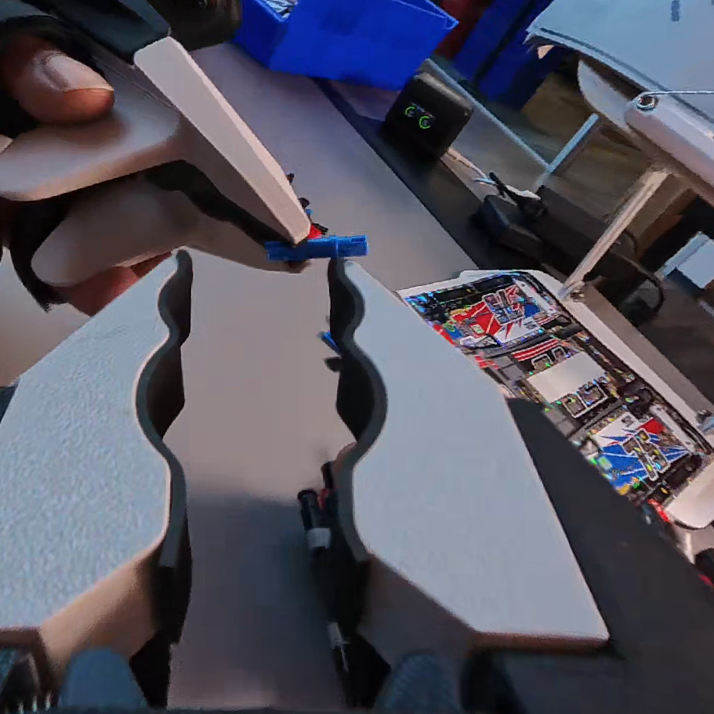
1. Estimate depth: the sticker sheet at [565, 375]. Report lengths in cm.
roughly 46.4 cm
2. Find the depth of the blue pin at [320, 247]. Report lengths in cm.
roughly 14.8 cm
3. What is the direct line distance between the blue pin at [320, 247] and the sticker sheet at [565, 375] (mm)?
roughly 352 mm
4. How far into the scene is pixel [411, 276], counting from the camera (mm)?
roughly 464 mm
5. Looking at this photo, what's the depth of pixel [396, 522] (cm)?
roughly 7.7 cm
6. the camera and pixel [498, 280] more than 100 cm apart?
nope
